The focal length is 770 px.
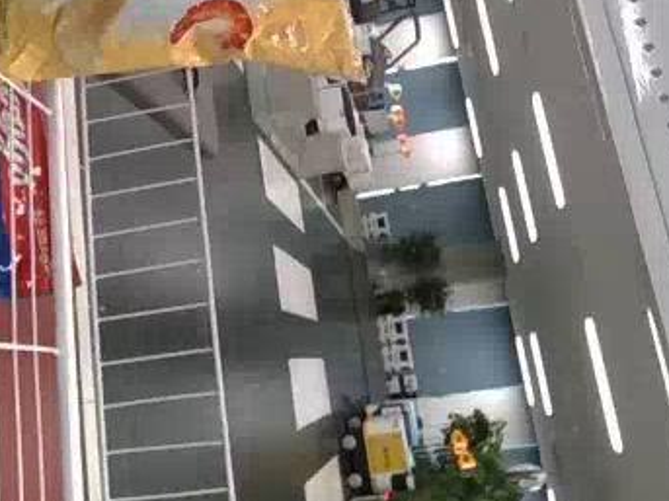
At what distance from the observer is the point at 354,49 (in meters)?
0.493

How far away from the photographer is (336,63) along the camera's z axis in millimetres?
486

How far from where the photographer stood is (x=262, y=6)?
1.507 feet

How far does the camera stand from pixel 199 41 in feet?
1.477

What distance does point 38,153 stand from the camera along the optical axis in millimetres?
479

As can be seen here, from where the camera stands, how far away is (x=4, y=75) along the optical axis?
0.438m
